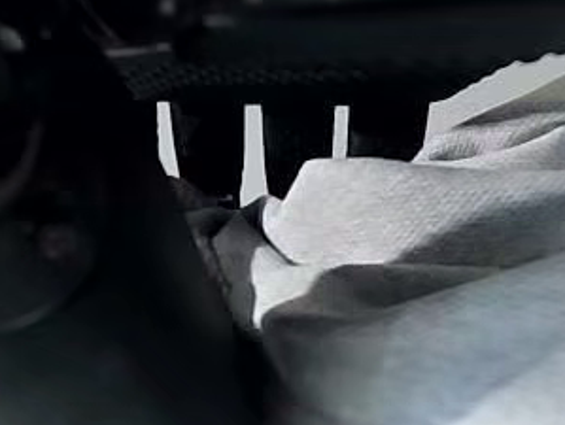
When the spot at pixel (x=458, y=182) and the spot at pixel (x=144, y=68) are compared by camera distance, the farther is the spot at pixel (x=458, y=182).
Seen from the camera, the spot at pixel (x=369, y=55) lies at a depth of 7 centimetres.
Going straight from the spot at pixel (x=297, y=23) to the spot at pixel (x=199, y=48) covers 1 centimetre.
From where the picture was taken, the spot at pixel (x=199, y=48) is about 6 centimetres away.
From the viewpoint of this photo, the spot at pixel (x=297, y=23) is 6 centimetres away.
